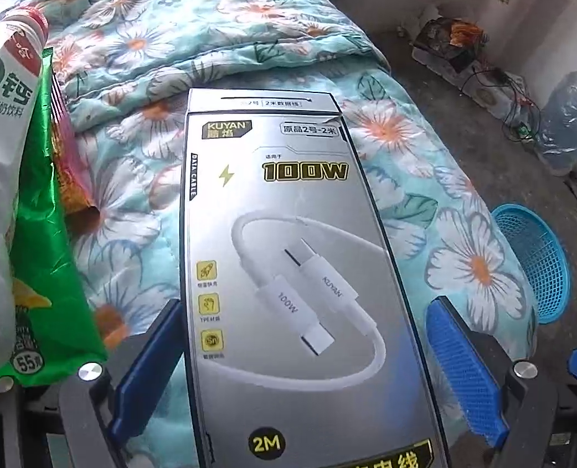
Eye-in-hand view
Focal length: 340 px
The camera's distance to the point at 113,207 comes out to 15 cm.
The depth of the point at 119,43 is 19 cm.
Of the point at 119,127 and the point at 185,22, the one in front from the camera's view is the point at 119,127.
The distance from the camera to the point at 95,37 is 19 cm.
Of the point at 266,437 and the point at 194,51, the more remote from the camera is the point at 194,51.
